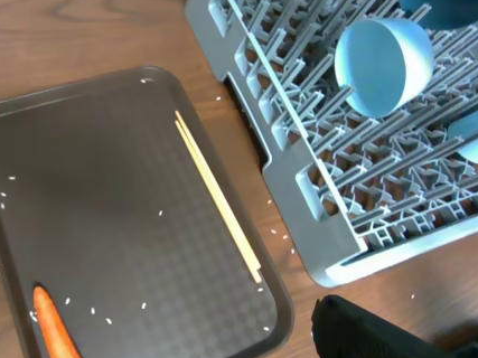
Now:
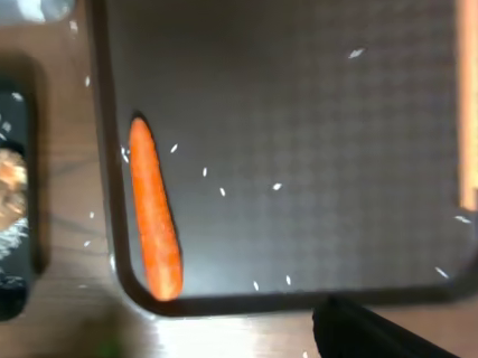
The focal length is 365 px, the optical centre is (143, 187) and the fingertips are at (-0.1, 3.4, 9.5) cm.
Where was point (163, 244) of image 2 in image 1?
out of view
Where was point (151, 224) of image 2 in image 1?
out of view
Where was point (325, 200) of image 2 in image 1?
[177, 305]
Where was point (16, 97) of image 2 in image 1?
out of view
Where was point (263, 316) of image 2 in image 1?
out of view
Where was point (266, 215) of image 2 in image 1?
[143, 327]
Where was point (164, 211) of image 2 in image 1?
[71, 347]
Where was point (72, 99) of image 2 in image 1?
out of view
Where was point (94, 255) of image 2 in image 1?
out of view
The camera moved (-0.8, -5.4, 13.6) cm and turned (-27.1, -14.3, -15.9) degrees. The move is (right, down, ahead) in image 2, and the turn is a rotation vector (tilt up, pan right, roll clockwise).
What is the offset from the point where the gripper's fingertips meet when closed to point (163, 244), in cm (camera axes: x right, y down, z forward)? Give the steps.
In image 1: out of view, so can't triangulate
Depth by eye ≈ 28.9 cm
Right of the camera = (x − centre x) × depth / focal length = (163 − 143) × 28.9 / 365 = 1.6 cm
Down from the camera = (y − centre y) × depth / focal length = (244 − 187) × 28.9 / 365 = 4.5 cm
Offset = (right, down, depth) − fingertips = (1.6, 4.5, 28.9) − (-0.1, 3.4, 9.5) = (1.7, 1.1, 19.4) cm
Between the fingers? no
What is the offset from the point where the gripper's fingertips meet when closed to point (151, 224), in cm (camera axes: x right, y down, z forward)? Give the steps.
In image 1: out of view, so can't triangulate
Depth by eye ≈ 28.8 cm
Right of the camera = (x − centre x) × depth / focal length = (151 − 143) × 28.8 / 365 = 0.6 cm
Down from the camera = (y − centre y) × depth / focal length = (224 − 187) × 28.8 / 365 = 2.9 cm
Offset = (right, down, depth) − fingertips = (0.6, 2.9, 28.8) − (-0.1, 3.4, 9.5) = (0.7, -0.5, 19.3) cm
Between the fingers? no
